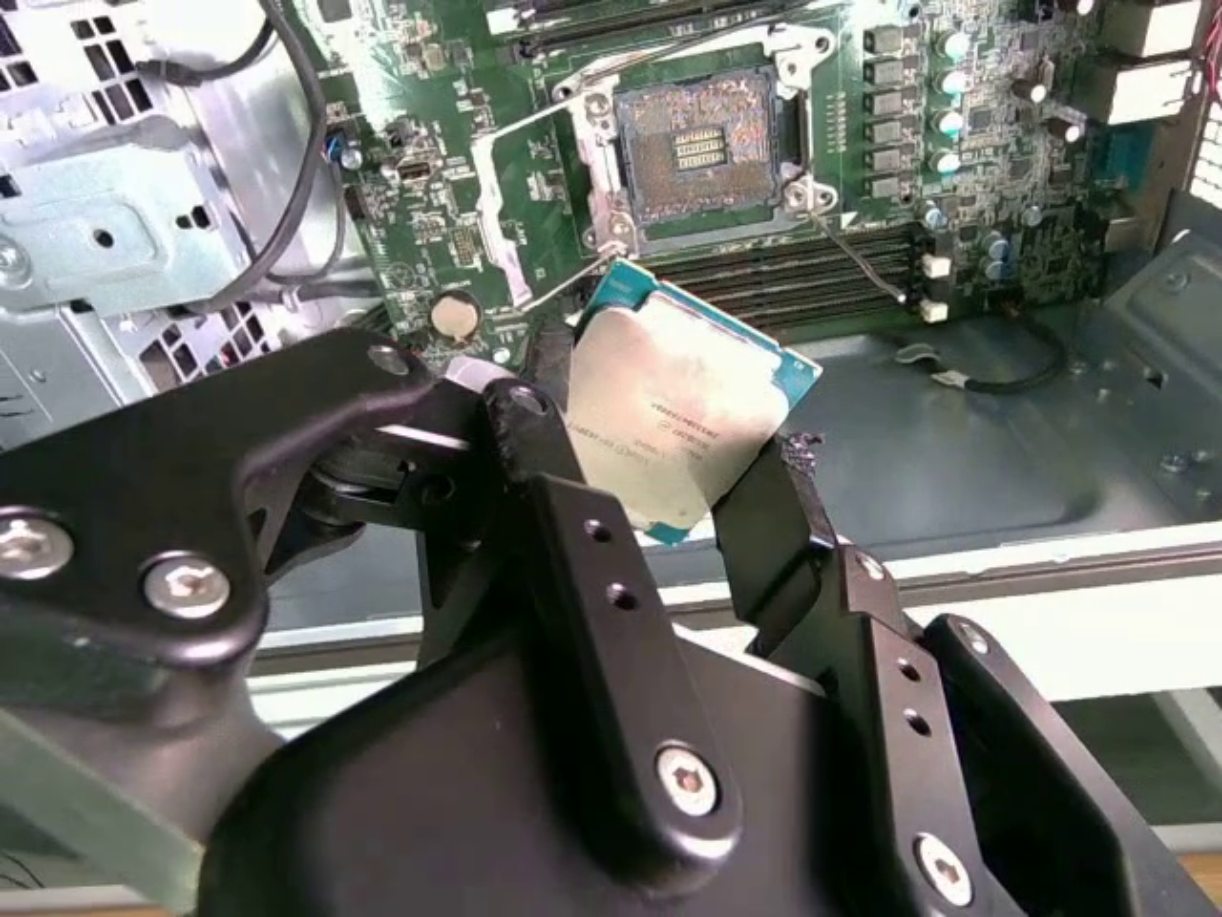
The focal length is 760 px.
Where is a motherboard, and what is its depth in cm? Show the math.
Position in the image: (524, 144)
Opposite edges: (346, 182), (1138, 182)
Size in the image = 1138 - 346 = 792 px
Real size ≈ 30.5 cm
Distance from the camera = focal length · real size / size in the image = 760 · 30.5 / 792 = 29.3 cm
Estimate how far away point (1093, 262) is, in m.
0.309
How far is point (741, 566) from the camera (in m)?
0.141
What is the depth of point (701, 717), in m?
0.069
